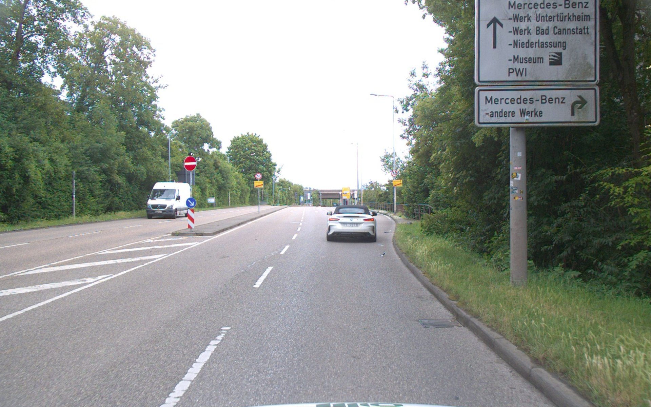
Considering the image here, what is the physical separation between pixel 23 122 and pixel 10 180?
17.0 ft

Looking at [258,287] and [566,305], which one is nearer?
[566,305]

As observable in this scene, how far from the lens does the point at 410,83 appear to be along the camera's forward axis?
31758 mm

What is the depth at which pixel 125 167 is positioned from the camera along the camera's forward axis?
4093 cm

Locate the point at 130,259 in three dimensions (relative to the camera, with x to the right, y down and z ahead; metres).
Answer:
(-4.62, 1.30, 12.65)

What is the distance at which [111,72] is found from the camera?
137 ft

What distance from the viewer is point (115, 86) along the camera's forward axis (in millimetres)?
41571

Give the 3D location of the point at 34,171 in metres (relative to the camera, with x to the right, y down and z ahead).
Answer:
(-13.78, -1.28, 25.44)

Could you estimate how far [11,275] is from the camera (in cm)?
994

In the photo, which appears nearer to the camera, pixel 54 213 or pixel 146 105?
pixel 54 213

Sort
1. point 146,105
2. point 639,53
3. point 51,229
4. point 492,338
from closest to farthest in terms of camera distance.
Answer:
point 492,338 → point 639,53 → point 51,229 → point 146,105

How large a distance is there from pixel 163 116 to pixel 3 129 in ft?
62.2

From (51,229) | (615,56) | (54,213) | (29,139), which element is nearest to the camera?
(615,56)

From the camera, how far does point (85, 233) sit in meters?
19.2

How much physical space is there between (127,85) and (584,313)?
41.1 metres

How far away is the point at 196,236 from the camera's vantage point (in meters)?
19.1

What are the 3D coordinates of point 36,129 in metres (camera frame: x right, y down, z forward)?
(-14.62, -3.33, 27.15)

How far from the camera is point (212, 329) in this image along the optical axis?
6.40 meters

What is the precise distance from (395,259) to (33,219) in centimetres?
1997

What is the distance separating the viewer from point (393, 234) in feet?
70.3

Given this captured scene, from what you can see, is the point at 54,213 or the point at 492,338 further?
the point at 54,213

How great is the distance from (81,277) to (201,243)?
6933mm

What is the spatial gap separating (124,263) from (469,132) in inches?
331
